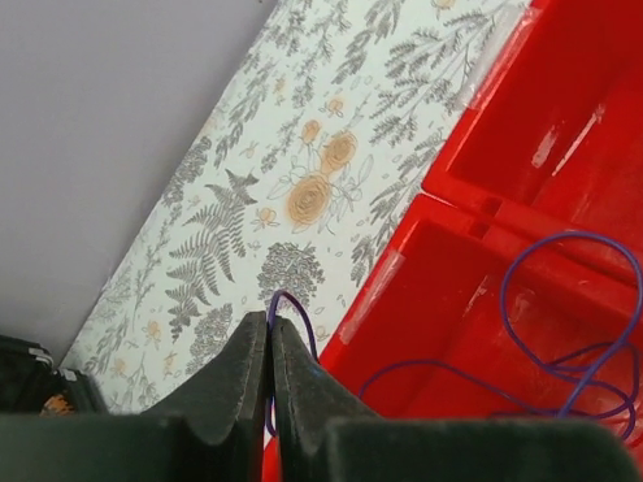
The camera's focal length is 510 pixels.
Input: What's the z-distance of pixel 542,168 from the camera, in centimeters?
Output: Pixel 542,168 is at a depth of 25.9 centimeters.
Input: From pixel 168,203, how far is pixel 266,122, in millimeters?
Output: A straight line from pixel 168,203 to pixel 266,122 would be 136 millimeters long.
